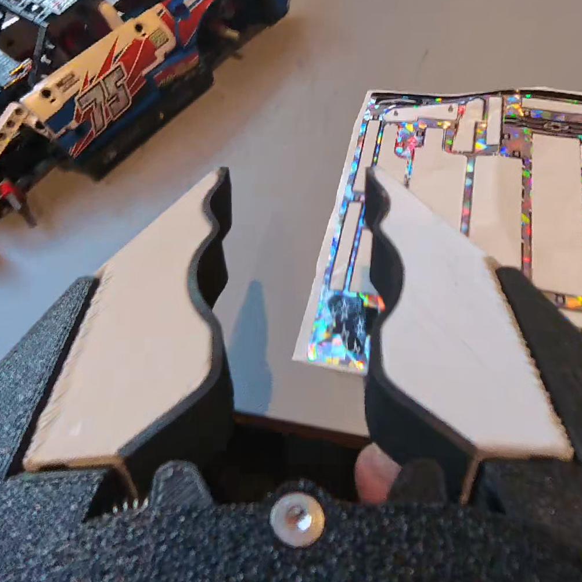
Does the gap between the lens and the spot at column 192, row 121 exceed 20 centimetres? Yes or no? yes
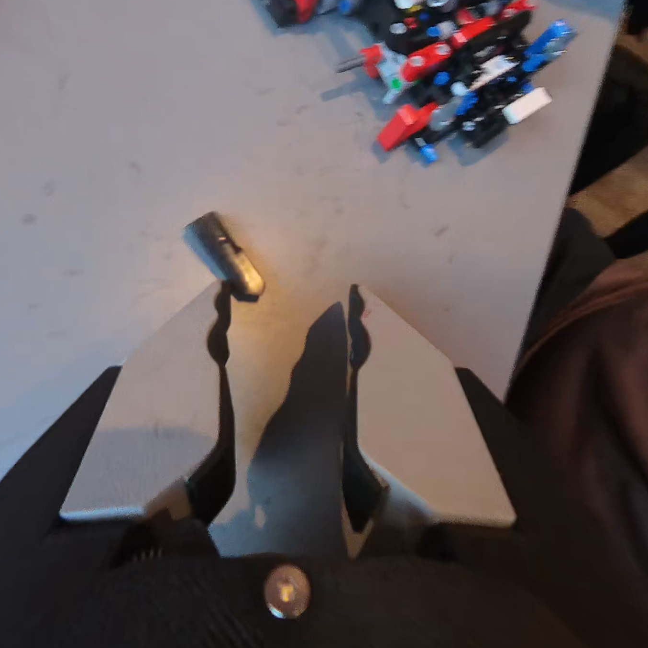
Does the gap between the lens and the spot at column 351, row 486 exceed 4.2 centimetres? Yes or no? yes
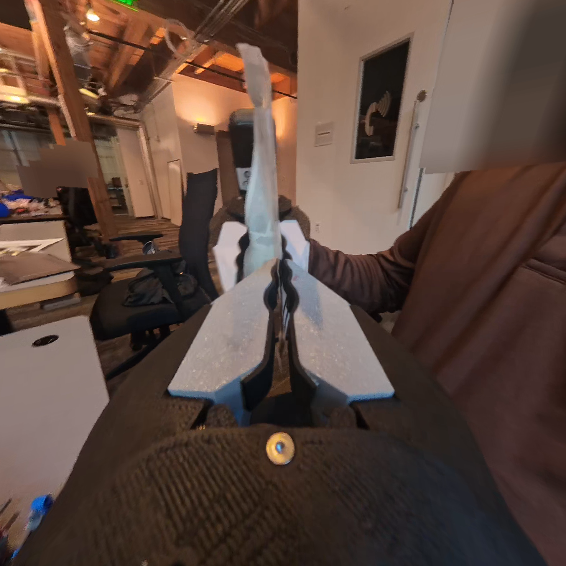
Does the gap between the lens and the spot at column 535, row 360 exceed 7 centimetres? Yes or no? yes
